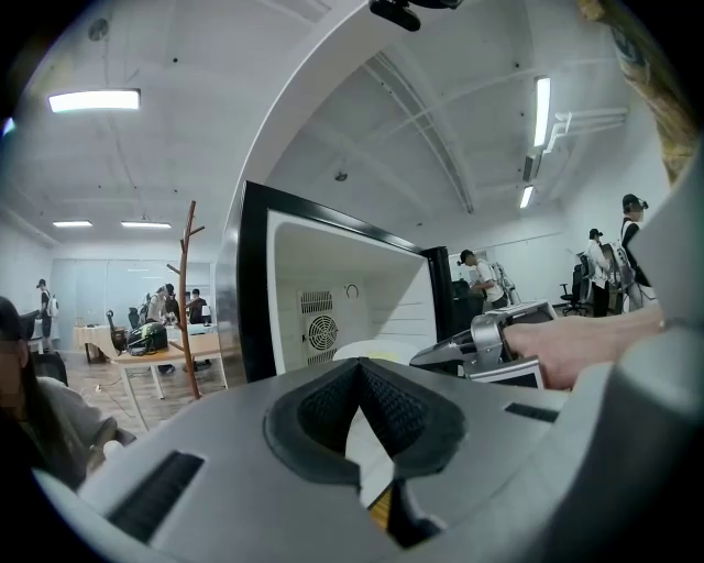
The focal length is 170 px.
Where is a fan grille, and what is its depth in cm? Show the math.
Pixel: (323, 329)
Edges: (322, 316), (322, 350)
Apparent span = 350 - 316 = 34 px
Actual span ≈ 7.9 cm
Depth = focal length * actual span / apparent span = 170 * 7.9 / 34 = 39.5 cm
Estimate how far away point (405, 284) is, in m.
0.41
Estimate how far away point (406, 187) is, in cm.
314.0
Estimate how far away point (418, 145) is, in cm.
208.6
